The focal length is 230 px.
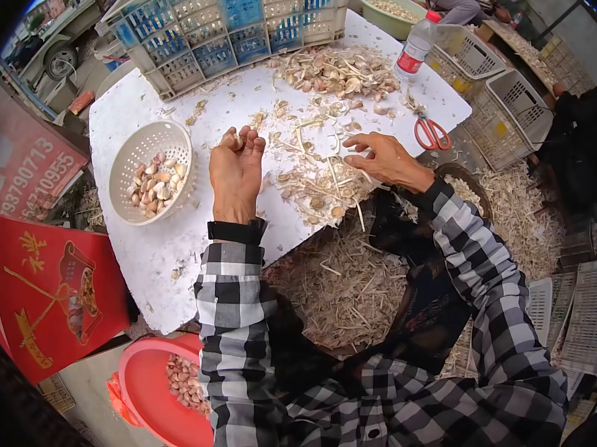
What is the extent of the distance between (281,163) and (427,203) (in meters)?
0.27

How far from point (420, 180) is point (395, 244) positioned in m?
0.29

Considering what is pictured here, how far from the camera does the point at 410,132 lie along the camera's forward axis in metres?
0.45

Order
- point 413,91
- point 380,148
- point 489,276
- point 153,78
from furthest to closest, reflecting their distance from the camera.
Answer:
point 413,91
point 153,78
point 380,148
point 489,276

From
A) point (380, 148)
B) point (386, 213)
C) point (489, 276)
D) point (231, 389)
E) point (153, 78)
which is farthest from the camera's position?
point (386, 213)

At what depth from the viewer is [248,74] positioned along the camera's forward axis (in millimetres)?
459

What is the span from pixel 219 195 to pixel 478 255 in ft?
1.11

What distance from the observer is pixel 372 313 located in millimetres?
642

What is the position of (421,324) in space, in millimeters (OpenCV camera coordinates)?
(210, 177, 328)

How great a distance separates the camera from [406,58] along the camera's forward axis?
40.5 cm

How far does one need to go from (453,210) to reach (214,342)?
33.4cm

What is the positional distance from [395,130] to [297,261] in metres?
0.45

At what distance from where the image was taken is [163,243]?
1.295 feet

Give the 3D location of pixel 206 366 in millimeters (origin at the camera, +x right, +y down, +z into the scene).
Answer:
(-106, 162, 208)

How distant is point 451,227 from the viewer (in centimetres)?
25.6

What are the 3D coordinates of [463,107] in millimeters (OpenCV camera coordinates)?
(457, -322, 458)

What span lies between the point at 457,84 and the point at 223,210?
91.5cm

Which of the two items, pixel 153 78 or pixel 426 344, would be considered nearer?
pixel 426 344

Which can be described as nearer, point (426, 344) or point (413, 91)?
point (426, 344)

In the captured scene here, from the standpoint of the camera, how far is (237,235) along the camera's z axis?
25.1 centimetres

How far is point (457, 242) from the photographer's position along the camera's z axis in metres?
0.25

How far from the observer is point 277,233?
1.324ft
